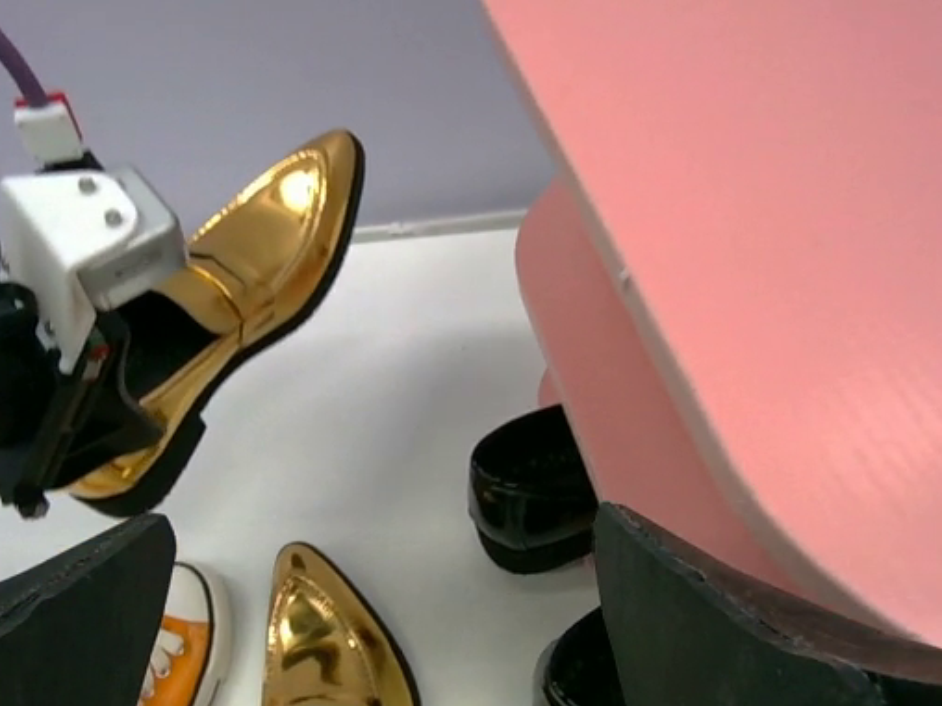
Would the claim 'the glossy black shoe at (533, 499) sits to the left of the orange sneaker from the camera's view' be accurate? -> no
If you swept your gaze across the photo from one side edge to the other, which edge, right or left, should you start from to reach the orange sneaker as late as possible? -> right
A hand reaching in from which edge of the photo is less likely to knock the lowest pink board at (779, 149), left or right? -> left
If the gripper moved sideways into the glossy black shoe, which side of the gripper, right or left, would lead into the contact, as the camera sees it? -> right
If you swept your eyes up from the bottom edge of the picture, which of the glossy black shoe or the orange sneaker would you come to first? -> the orange sneaker
